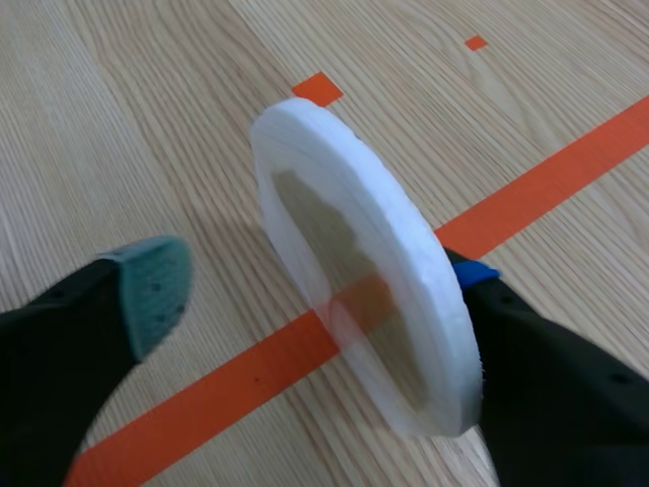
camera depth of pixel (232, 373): 0.144 meters.
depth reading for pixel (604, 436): 0.065 meters.
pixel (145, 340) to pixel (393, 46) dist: 0.181 meters.
